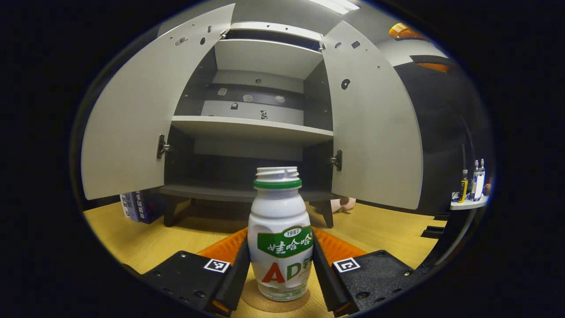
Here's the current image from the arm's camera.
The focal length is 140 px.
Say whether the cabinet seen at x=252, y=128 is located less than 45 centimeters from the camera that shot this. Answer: Yes.
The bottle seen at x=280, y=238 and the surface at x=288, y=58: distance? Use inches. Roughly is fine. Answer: roughly 29 inches
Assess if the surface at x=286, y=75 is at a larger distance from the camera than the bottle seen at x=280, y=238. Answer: Yes.
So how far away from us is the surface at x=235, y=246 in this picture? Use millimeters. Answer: 95 millimeters, roughly.
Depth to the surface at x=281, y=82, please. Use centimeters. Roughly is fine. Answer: Roughly 64 centimeters from the viewpoint.
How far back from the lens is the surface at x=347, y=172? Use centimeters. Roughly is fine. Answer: It's 35 centimeters away.
